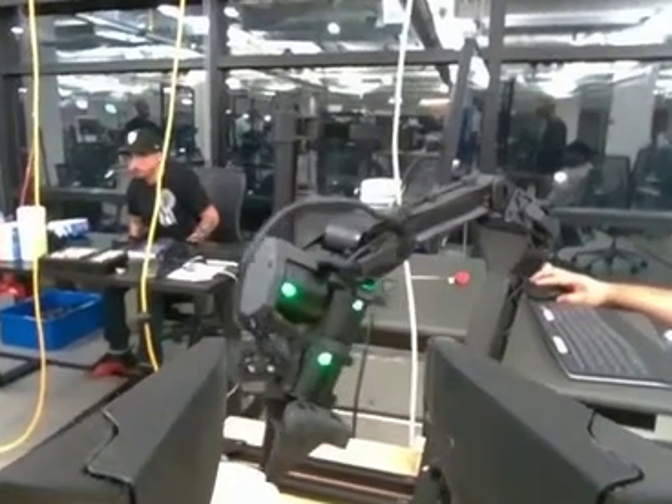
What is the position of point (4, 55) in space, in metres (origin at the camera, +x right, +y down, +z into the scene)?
(-2.208, -1.310, 3.719)

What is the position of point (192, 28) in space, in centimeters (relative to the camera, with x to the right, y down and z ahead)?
(-86.2, -133.5, 347.3)

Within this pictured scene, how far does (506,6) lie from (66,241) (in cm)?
253.6

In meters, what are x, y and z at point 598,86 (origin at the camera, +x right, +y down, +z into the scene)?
(1.384, -0.880, 3.330)

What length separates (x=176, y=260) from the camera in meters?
2.332

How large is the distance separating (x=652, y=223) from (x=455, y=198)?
319.2 centimetres

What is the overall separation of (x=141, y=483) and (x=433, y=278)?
136.8 centimetres

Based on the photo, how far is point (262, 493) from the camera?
0.697 metres

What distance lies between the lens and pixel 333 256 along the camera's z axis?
1.907ft

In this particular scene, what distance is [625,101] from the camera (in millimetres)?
3323

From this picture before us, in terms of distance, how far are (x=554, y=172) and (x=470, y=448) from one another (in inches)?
141.71

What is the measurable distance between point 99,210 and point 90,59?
1.007 m

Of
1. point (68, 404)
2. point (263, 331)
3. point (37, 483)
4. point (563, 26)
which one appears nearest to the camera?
point (37, 483)

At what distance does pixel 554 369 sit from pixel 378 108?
2.593 meters

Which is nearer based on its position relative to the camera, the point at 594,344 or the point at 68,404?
the point at 594,344

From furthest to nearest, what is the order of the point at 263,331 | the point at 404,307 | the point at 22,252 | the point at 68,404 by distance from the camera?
1. the point at 68,404
2. the point at 22,252
3. the point at 404,307
4. the point at 263,331

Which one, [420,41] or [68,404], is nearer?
[68,404]

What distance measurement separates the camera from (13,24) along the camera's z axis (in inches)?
146.14

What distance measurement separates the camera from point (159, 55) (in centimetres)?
365.9

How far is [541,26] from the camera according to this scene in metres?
3.297

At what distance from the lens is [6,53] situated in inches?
146.74

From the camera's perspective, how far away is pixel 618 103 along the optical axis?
333.0 cm

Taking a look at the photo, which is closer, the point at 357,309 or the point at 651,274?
the point at 357,309
